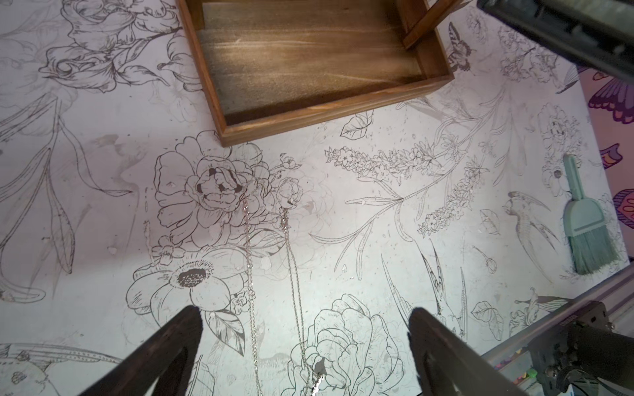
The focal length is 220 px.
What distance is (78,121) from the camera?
18.8 cm

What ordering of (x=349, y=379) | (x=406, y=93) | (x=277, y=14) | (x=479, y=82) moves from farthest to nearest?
(x=479, y=82) → (x=406, y=93) → (x=277, y=14) → (x=349, y=379)

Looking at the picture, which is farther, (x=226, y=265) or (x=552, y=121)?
(x=552, y=121)

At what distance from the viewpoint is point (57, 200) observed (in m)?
0.177

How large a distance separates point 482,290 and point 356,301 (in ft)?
0.660

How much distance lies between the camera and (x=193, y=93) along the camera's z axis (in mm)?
220

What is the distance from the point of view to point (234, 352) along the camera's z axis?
20.5cm

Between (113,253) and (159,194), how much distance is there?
5.6 centimetres

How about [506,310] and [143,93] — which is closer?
[143,93]

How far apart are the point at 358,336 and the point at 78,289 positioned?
25.8cm

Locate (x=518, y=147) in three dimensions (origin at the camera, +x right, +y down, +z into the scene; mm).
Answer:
(362, -75, 378)

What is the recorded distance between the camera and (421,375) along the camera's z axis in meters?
0.086

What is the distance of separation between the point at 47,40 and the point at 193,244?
20.4cm

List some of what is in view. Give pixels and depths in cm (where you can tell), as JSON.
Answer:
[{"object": "stand", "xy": [309, 116], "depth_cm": 22.1}, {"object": "table", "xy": [103, 154], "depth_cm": 19.1}, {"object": "brush", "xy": [583, 226]}, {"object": "necklace", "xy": [250, 261]}]

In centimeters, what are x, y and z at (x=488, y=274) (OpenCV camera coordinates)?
(26.1, 10.8, 31.8)

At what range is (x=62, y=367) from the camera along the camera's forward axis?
0.547 feet

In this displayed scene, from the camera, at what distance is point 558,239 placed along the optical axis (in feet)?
1.242

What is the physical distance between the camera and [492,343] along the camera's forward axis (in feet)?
0.995
